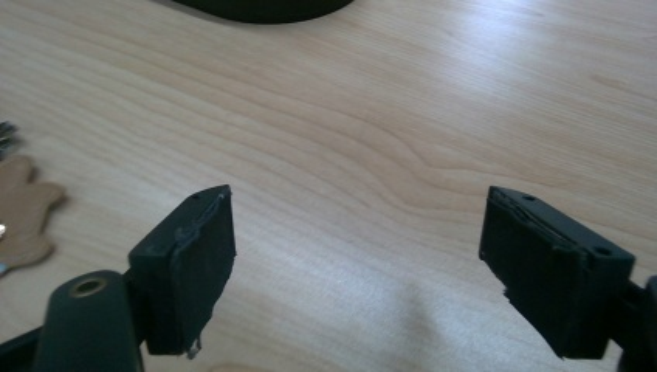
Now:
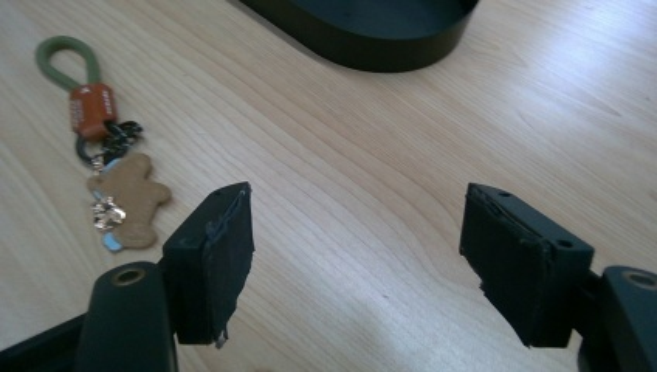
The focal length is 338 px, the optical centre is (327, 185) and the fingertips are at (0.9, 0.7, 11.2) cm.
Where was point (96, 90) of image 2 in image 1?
out of view
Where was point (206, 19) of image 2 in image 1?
[86, 6]
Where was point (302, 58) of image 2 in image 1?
[206, 24]
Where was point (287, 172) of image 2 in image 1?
[209, 139]
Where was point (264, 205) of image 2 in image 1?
[185, 178]
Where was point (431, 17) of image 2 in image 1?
out of view
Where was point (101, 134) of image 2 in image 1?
out of view
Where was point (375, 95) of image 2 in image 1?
[293, 43]
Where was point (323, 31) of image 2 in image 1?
out of view
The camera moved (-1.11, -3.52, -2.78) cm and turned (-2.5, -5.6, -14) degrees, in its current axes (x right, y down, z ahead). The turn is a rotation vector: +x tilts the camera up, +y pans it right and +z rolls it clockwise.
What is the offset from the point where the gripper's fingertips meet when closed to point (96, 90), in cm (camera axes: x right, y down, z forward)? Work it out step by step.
Same point in image 1: out of view, so can't triangulate
Estimated depth ≈ 20.8 cm
Right of the camera ≈ -14.4 cm
Down from the camera ≈ -5.9 cm
From the fingertips = (right, down, depth) - fingertips = (-14.4, -5.9, 20.8) - (0.9, 0.7, 11.2) = (-15.3, -6.6, 9.6) cm
Is that point where the fingertips would close? no
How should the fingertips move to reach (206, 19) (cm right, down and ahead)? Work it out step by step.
Same point in image 1: (86, 6)
Lens distortion: small
Corrected for the turn = (86, 6) rotated by (2.5, 5.6, 14) degrees = (176, -51)
Parallax in y = -51 - 19 = -70 px
Pixels from centre = -51 - 185 = -236 px
Depth = (focal length · move down - pixels from centre · move ahead) / parallax = (338 · (-3.52) - (-236) · (-2.78)) / (-70) = (-1189.76 - 656.08) / (-70) = -1845.84 / (-70) = 26.4 cm
Right of the camera = (x - centre x) · depth / focal length = (206 - 327) · 26.4 / 338 = -9.5 cm
Down from the camera = (y - centre y) · depth / focal length = (19 - 185) · 26.4 / 338 = -13.0 cm
From the fingertips = (right, down, depth) - fingertips = (-9.5, -13.0, 26.4) - (0.9, 0.7, 11.2) = (-10.4, -13.7, 15.2) cm
Is that point where the fingertips would close? no
